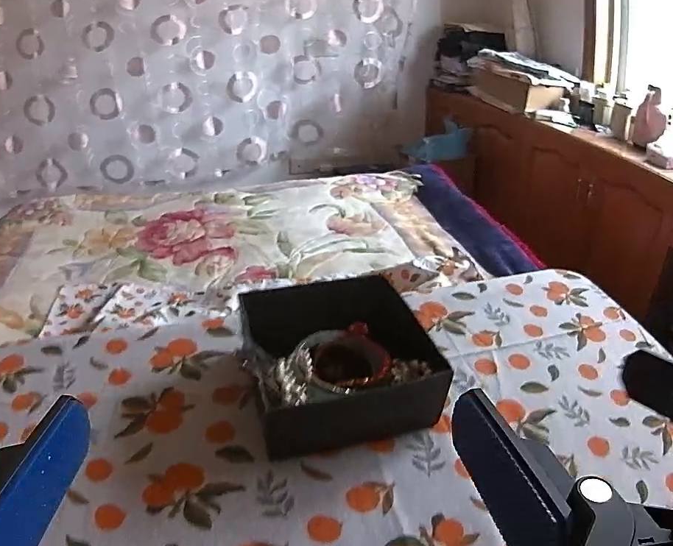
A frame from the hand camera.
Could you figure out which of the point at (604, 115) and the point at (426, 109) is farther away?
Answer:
point at (426, 109)
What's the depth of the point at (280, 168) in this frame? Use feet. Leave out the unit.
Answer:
7.2
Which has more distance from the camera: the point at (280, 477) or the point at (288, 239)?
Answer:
point at (288, 239)
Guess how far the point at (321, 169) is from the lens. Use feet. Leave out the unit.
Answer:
7.4
